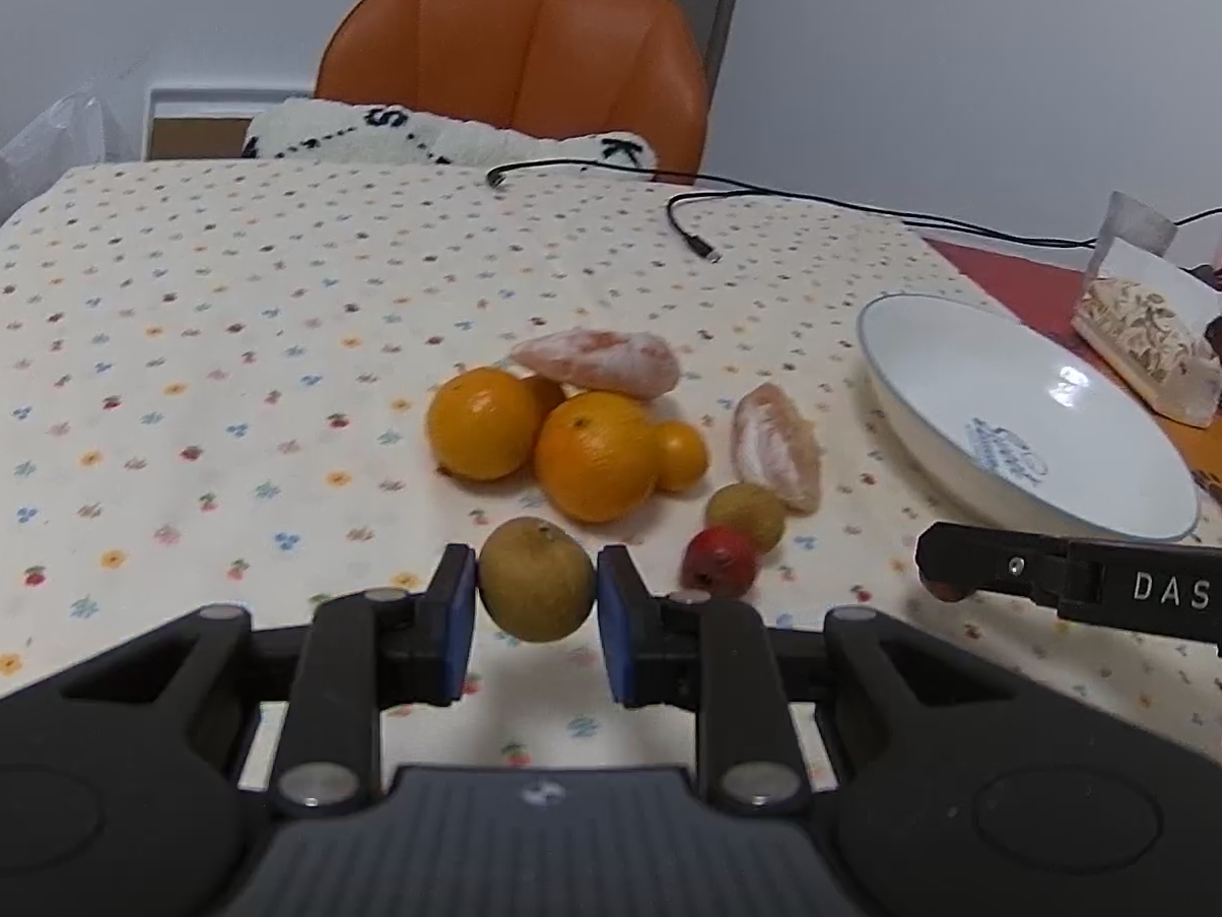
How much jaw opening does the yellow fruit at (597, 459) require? approx. 4.0 centimetres
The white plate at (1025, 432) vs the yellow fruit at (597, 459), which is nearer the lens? the yellow fruit
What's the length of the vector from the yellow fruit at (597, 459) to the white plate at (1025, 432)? approx. 27.2 centimetres
